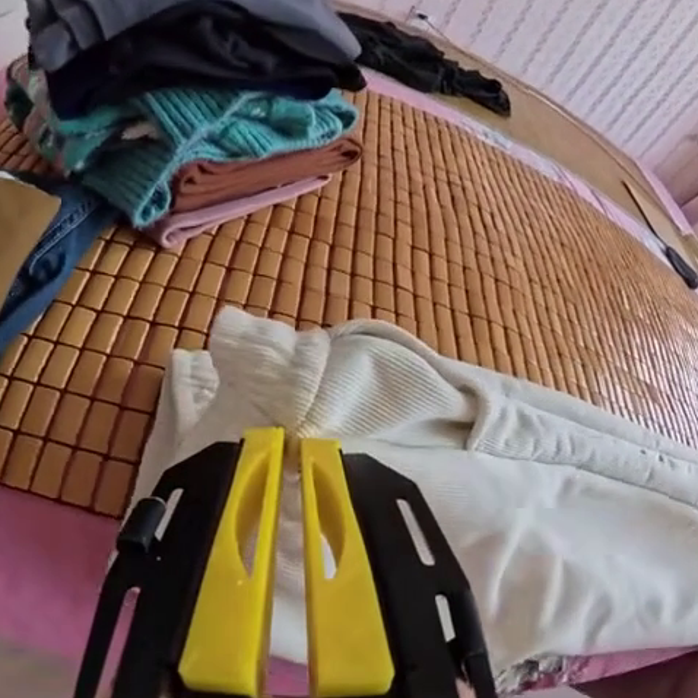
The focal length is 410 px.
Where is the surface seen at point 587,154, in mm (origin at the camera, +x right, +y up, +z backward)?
(914, 772, -1382)

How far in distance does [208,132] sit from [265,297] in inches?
6.65

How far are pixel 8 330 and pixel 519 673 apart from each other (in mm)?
572

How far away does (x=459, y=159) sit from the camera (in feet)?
2.626

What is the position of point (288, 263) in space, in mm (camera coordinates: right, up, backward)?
(-65, 96, -455)

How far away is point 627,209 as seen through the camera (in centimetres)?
121.3

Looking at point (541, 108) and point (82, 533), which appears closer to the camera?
point (82, 533)

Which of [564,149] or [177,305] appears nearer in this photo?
[177,305]

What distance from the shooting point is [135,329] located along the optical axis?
347 mm

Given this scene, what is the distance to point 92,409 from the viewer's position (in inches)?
11.53

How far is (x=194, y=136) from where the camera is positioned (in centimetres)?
31.4

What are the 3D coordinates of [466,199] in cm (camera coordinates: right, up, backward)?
(20.9, 26.7, -70.7)

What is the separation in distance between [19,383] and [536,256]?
76.9 centimetres

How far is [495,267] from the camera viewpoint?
615 millimetres

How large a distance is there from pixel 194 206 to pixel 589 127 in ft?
6.949

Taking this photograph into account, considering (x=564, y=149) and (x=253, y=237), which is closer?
(x=253, y=237)

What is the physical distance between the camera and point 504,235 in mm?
691

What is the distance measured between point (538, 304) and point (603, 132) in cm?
196.5

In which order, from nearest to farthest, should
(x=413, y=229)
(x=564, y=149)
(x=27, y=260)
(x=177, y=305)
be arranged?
(x=27, y=260)
(x=177, y=305)
(x=413, y=229)
(x=564, y=149)

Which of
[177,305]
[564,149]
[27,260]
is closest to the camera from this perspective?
[27,260]

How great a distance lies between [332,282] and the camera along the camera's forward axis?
1.515 ft

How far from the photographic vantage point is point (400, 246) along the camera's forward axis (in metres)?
0.549

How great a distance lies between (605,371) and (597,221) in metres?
0.585
